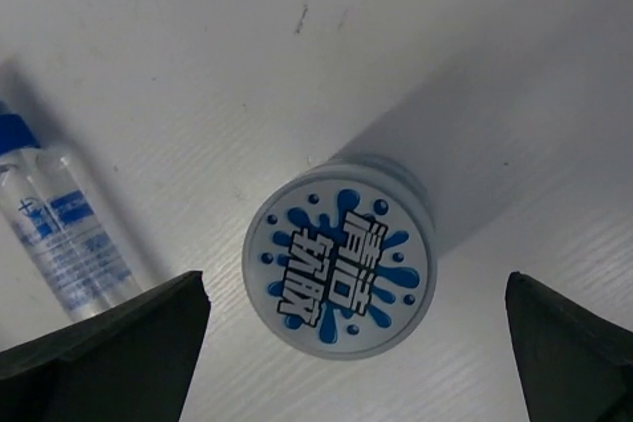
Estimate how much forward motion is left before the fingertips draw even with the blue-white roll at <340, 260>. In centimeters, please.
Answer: approx. 1.6 cm
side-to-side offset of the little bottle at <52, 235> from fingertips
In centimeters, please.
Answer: 13.2 cm to the left
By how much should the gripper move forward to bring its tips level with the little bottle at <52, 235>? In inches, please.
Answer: approx. 2.1 in
